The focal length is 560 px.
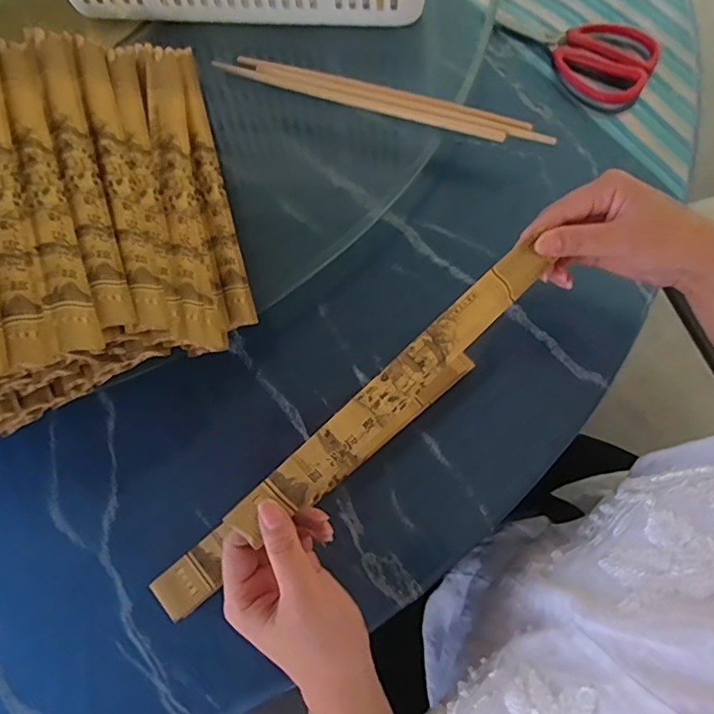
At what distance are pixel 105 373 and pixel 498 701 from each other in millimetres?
325

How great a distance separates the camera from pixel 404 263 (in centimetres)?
46.7

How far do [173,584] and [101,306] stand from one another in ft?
0.608

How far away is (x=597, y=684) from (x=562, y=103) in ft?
1.561

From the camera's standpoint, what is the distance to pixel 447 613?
1.651 ft

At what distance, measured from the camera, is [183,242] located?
1.351ft

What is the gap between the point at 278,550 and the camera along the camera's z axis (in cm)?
31.0

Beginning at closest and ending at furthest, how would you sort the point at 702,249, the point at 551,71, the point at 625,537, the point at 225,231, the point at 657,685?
the point at 657,685 < the point at 625,537 < the point at 702,249 < the point at 225,231 < the point at 551,71

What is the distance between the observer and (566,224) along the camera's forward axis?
0.358m

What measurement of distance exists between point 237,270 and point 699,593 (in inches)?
13.75

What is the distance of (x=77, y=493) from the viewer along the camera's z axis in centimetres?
42.0

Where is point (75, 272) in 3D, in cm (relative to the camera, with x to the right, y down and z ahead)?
(-17.1, -5.1, 36.0)

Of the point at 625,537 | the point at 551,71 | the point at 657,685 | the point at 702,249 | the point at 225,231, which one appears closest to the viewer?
the point at 657,685

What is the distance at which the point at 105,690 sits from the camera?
14.47 inches

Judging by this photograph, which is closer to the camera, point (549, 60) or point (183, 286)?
point (183, 286)

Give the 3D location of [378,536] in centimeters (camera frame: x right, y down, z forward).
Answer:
(1.6, 12.7, 39.0)

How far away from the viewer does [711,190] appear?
1567 millimetres

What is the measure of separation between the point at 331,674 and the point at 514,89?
503 mm

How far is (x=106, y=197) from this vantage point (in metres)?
0.399

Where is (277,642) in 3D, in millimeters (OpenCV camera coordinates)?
(-45, 163, 315)

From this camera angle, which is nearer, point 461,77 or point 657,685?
point 657,685

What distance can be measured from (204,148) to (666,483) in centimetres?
41.2

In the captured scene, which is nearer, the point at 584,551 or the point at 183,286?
the point at 584,551
